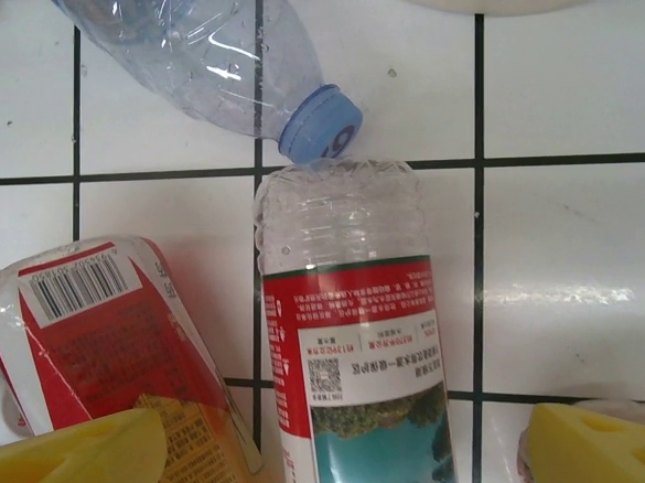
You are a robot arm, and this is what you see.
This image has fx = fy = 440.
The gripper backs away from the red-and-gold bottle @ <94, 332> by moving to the right.
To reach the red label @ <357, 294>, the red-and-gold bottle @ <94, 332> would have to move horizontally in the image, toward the right.
